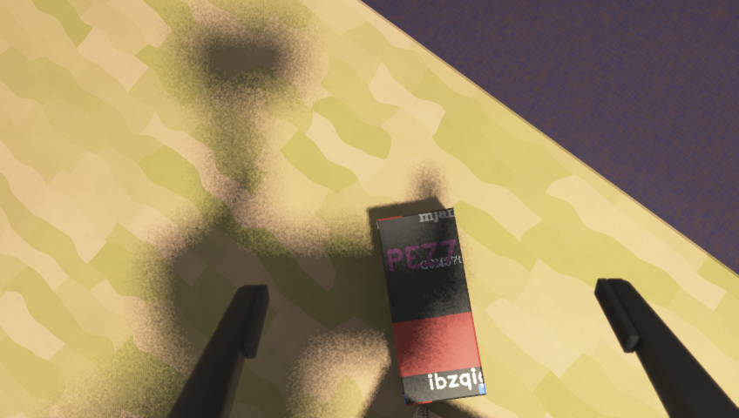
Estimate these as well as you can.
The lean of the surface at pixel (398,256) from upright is 90 deg.
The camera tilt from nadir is 10 deg.
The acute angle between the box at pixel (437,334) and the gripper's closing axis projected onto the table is 83 deg.
